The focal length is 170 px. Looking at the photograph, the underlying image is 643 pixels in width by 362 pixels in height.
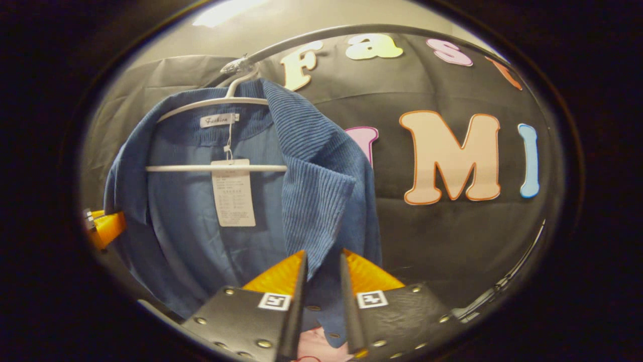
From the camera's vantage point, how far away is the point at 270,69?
2.124 feet

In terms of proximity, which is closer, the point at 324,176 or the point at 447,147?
the point at 324,176

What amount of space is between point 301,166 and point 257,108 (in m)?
0.114

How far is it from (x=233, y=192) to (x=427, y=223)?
0.519 meters

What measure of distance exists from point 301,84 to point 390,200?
24.23 inches

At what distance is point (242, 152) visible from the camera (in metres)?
0.167

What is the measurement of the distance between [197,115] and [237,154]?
84 millimetres

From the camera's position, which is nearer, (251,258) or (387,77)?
(251,258)

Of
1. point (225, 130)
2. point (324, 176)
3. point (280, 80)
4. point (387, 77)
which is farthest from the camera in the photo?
point (280, 80)

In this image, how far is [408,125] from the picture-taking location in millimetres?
368

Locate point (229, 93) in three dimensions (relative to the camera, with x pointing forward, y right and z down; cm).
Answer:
(14.3, -11.5, -12.9)

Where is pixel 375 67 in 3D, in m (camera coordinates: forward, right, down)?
(0.409, 0.190, -0.485)

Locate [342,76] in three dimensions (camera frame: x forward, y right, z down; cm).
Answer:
(46.7, 7.4, -45.7)

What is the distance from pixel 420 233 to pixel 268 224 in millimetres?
478

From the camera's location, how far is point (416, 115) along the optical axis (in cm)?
34.8

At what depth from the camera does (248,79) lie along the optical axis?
0.154m

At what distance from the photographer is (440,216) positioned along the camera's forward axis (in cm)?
39.8

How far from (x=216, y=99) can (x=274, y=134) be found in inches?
3.71

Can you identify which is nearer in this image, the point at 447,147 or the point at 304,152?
the point at 304,152

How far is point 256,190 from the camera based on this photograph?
17.4 centimetres

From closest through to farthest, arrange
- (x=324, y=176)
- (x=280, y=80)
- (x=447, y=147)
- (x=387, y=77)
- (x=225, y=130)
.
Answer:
(x=324, y=176)
(x=225, y=130)
(x=447, y=147)
(x=387, y=77)
(x=280, y=80)

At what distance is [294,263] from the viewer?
11.3 centimetres

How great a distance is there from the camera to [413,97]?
0.363 meters
